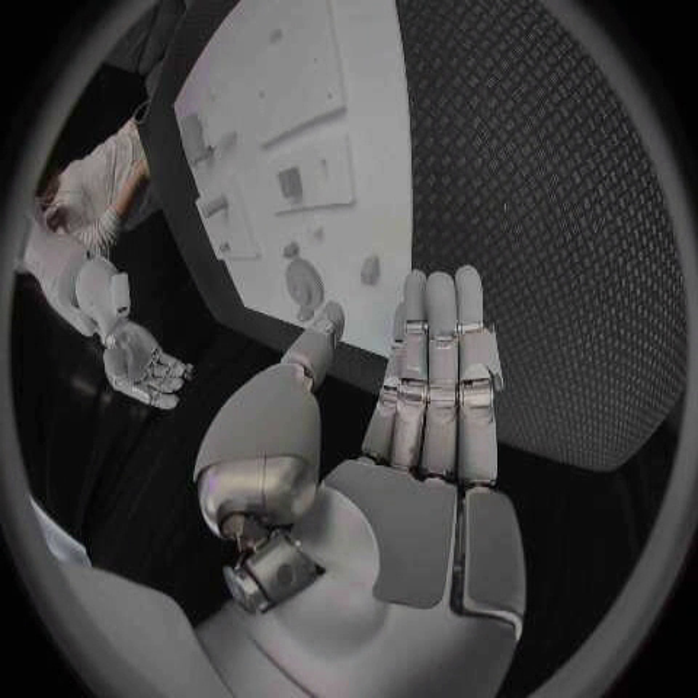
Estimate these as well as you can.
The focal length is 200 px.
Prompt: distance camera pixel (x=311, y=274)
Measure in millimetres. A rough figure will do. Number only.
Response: 229

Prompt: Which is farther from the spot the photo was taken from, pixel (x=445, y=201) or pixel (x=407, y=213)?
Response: pixel (x=407, y=213)

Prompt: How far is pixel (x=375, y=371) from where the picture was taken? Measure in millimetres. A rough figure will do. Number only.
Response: 302

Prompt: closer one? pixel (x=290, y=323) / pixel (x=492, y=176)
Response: pixel (x=492, y=176)

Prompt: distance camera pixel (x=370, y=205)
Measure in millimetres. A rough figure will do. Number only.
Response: 155

